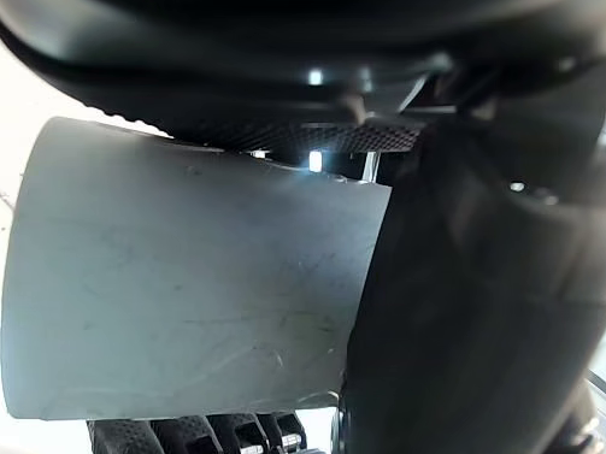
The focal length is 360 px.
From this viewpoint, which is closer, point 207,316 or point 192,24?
point 192,24

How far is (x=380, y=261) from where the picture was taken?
6.3 centimetres

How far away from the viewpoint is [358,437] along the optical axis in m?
0.065

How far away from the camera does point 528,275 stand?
0.152ft

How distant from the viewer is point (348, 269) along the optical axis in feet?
0.250

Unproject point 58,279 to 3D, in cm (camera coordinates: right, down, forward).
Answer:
(-4.3, 0.9, 6.3)

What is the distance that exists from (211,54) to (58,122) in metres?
0.041

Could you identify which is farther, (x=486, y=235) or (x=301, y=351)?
(x=301, y=351)

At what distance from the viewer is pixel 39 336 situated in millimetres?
62

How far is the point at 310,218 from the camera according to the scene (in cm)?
7.7

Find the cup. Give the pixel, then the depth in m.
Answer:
[180, 294], 0.068 m

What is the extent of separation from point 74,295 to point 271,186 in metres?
0.042

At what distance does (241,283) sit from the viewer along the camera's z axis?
0.235 feet

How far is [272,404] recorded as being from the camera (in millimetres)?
75

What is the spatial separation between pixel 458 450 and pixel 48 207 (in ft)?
0.255

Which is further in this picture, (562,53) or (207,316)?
(207,316)

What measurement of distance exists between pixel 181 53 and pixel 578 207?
0.054 metres

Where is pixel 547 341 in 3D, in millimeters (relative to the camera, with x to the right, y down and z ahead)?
(33, 15, 48)
